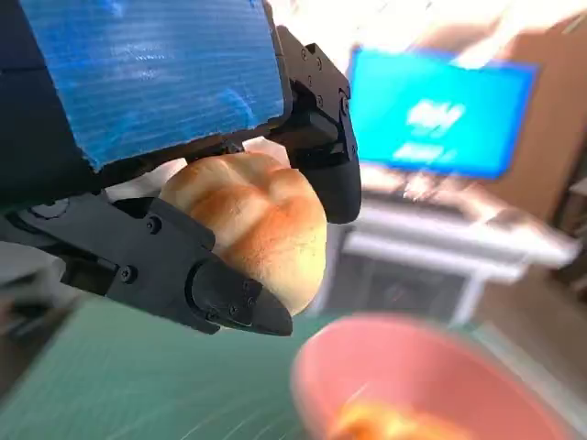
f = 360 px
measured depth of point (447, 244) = 108 centimeters
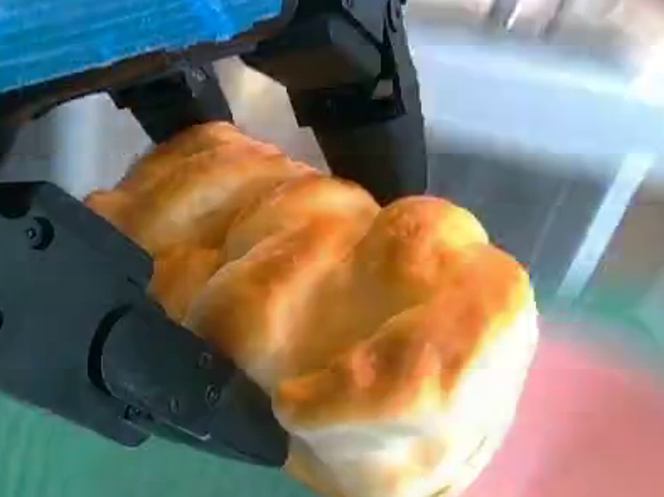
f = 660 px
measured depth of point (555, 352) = 34 centimeters
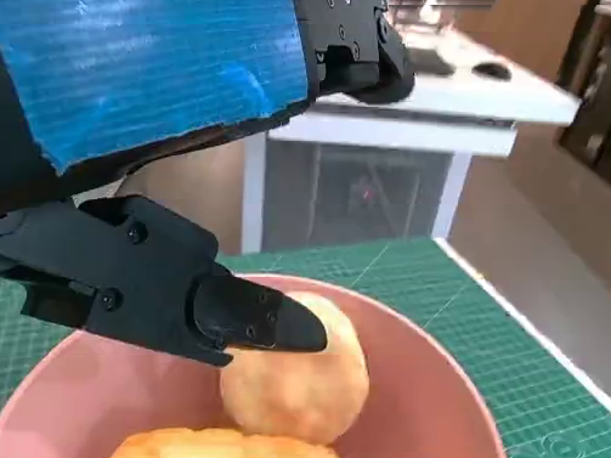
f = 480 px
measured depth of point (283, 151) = 131 centimeters
